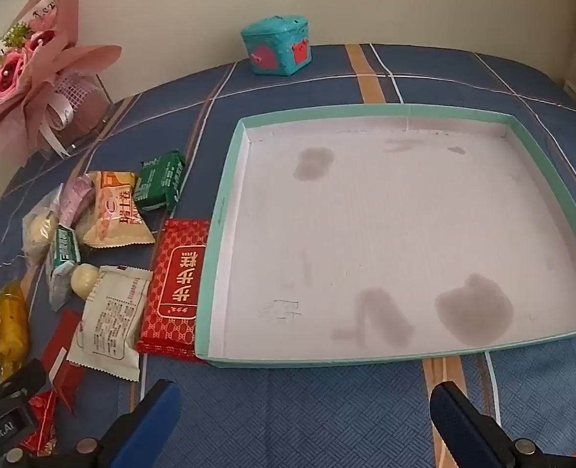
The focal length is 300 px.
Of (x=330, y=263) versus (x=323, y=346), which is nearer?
(x=323, y=346)

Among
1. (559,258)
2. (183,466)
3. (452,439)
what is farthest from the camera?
(559,258)

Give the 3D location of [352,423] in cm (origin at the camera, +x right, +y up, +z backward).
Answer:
(3.6, -10.5, -14.2)

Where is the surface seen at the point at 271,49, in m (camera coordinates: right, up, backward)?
(-0.026, 0.268, -0.371)

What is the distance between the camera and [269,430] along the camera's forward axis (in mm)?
148

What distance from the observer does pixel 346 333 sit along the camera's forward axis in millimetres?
175

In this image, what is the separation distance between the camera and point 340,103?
0.324m

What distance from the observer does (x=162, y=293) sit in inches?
7.95

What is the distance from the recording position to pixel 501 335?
151 millimetres

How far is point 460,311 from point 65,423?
1.067 ft

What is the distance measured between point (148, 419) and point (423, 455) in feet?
0.481

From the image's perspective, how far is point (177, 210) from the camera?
0.273 metres

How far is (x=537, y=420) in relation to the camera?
4.39 inches

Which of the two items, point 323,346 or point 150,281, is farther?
point 150,281

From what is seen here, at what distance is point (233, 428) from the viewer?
5.98 inches

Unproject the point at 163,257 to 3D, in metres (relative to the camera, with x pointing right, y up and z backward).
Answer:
(-0.098, -0.015, -0.222)

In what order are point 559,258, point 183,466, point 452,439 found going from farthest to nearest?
1. point 559,258
2. point 183,466
3. point 452,439

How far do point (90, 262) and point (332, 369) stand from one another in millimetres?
257

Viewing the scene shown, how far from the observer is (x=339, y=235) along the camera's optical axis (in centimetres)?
21.8

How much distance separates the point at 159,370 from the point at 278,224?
0.141 metres

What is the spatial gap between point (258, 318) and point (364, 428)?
97mm

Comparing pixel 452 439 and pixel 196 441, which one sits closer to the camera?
pixel 452 439

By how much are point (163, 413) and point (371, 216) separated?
191mm
